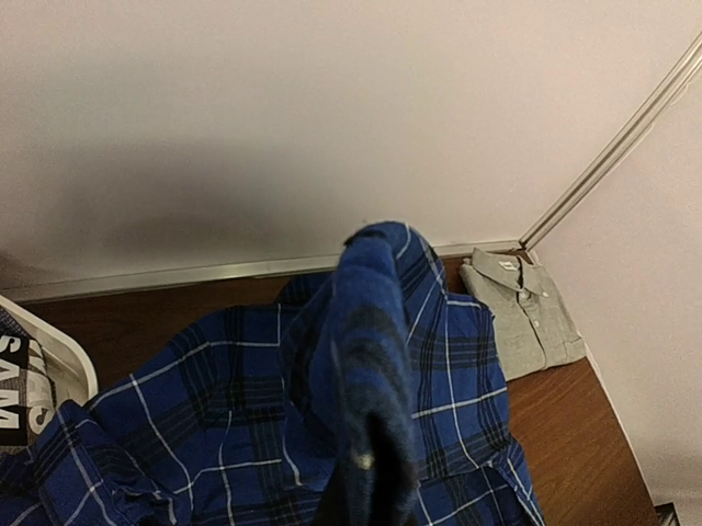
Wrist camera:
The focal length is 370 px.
In three-dimensional space, how far apart are the spot at 563,155 and the spot at 244,49 (cm)? Use a full sentence.
Answer:
The 3D distance between the spot at 563,155 and the spot at 244,49 comes to 55.1 centimeters.
In three-dimensional space, how far apart are the spot at 284,492 and the spot at 663,168 (cm)? Use a full sentence.
Answer:
The 3D distance between the spot at 284,492 and the spot at 663,168 comes to 79.1 centimeters.
In three-dimensional space, how far apart are the spot at 253,288 and the spot at 408,26 (cm)? Use a full sentence.
Answer:
The 3D distance between the spot at 253,288 and the spot at 408,26 comes to 35.3 centimeters.
depth of the spot at 159,31
I need it in cm. Use a full sentence.
Answer:
The depth of the spot at 159,31 is 20.7 centimeters.
What depth would a depth sensor at the camera report for the spot at 284,492 (cm)? Use a full sentence.
Answer:
From the viewpoint of this photo, the spot at 284,492 is 32.3 centimeters away.
